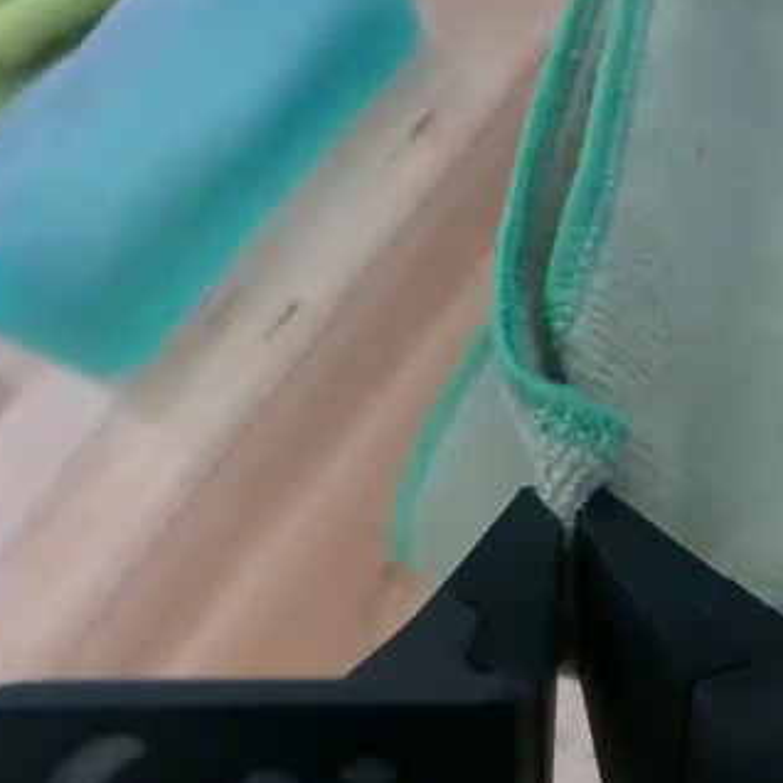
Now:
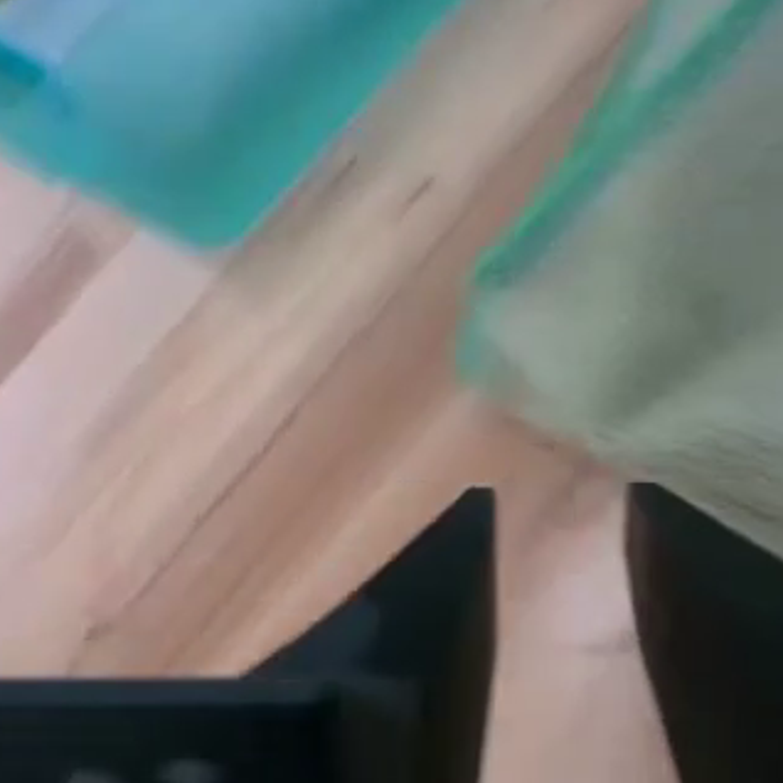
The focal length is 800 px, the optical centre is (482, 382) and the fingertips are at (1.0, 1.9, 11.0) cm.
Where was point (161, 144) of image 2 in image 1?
[61, 287]
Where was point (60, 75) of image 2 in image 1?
out of view
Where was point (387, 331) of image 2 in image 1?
[260, 430]
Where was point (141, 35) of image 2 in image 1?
[44, 198]
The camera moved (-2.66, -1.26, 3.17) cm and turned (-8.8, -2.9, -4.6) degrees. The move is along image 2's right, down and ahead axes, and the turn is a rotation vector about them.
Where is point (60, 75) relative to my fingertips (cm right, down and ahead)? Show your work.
Same point in image 1: out of view, so can't triangulate
Estimated depth ≈ 18.8 cm
Right of the camera = (x - centre x) * depth / focal length = (60 - 482) * 18.8 / 800 = -9.9 cm
Down from the camera = (y - centre y) * depth / focal length = (75 - 382) * 18.8 / 800 = -7.2 cm
Offset = (right, down, depth) - fingertips = (-9.9, -7.2, 18.8) - (1.0, 1.9, 11.0) = (-10.9, -9.1, 7.8) cm
Would the fingertips close on that exact spot? no
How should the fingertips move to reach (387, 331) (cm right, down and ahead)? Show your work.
Same point in image 1: (260, 430)
Lens distortion: small
Corrected for the turn = (260, 430) rotated by (8.8, 2.9, 4.6) degrees = (304, 291)
Parallax in x = 304 - 387 = -83 px
Pixels from centre = 304 - 482 = -178 px
Depth = (focal length * move right - pixels from centre * move ahead) / parallax = (800 * (-2.66) - (-178) * 3.17) / (-83) = (-2128 - (-564.26)) / (-83) = -1563.74 / (-83) = 18.8 cm
Right of the camera = (x - centre x) * depth / focal length = (387 - 482) * 18.8 / 800 = -2.2 cm
Down from the camera = (y - centre y) * depth / focal length = (331 - 382) * 18.8 / 800 = -1.2 cm
Offset = (right, down, depth) - fingertips = (-2.2, -1.2, 18.8) - (1.0, 1.9, 11.0) = (-3.2, -3.1, 7.8) cm
Would the fingertips close on that exact spot? no
